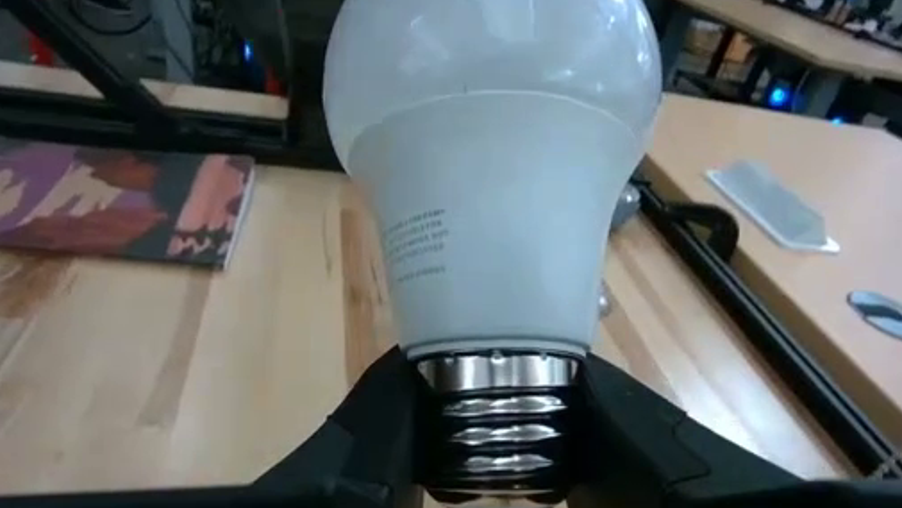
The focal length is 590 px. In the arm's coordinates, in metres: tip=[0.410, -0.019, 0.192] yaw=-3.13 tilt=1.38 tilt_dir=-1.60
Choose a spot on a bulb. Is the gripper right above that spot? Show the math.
Bulb: at (492, 83)
Where the gripper would land: (509, 371)
Error right in the image ≈ -0.014 m
Error up in the image ≈ 0.006 m
Image right, in the arm's axes = (cos(yaw), sin(yaw)) = (cos(-3.13), sin(-3.13)) = (-1.000, -0.012)
Image up, in the arm's axes = (-sin(yaw), cos(yaw)) = (0.012, -1.000)
Move = error right × image right + error up × image up = -0.014 × (-1.000, -0.012) + 0.006 × (0.012, -1.000) = (0.014, -0.006) m
Goal = tip + move = (0.410, -0.019) + (0.014, -0.006) = (0.424, -0.025) m
Distance to move = √(0.014² + (-0.006)²) = 0.015 m
Lined up (within 0.02 m)? 0.015 < 0.02, so yes
